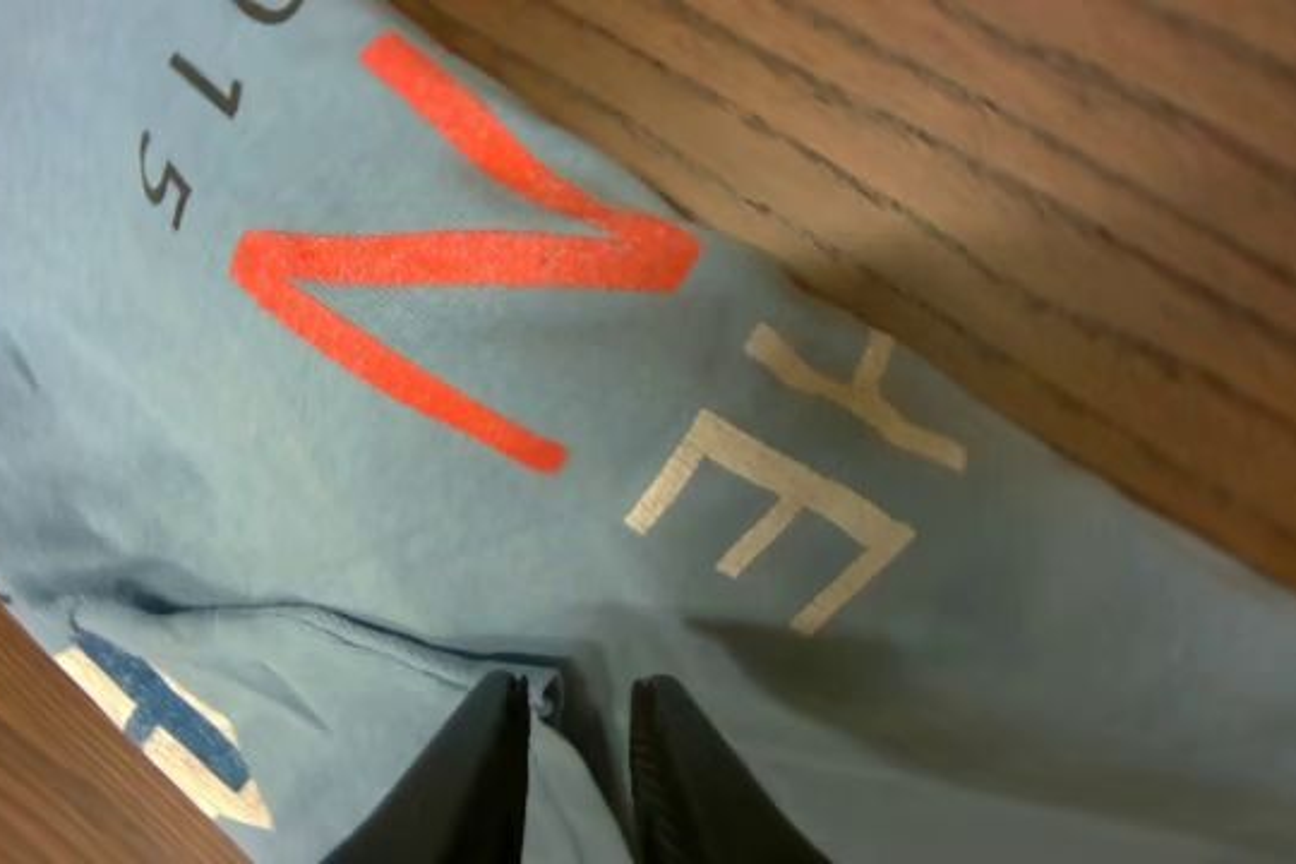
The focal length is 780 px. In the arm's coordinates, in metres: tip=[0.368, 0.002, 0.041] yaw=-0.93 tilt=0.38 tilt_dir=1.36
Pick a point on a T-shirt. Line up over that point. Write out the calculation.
T-shirt: pixel (361, 423)
Spot straight below the gripper: (614, 639)
Error right in the picture ≈ -0.035 m
Error up in the picture ≈ 0.033 m
Picture right, in the arm's axes = (cos(yaw), sin(yaw)) = (cos(-0.93), sin(-0.93)) = (0.598, -0.802)
Picture up, in the arm's axes = (-sin(yaw), cos(yaw)) = (0.802, 0.598)
Move = error right × picture right + error up × picture up = -0.035 × (0.598, -0.802) + 0.033 × (0.802, 0.598) = (0.006, 0.048) m
Target = tip + move = (0.368, 0.002) + (0.006, 0.048) = (0.374, 0.050) m
Length of the move = √(0.006² + 0.048²) = 0.048 m
Lined up to begin with (within 0.02 m)? 0.048 ≥ 0.02, so no
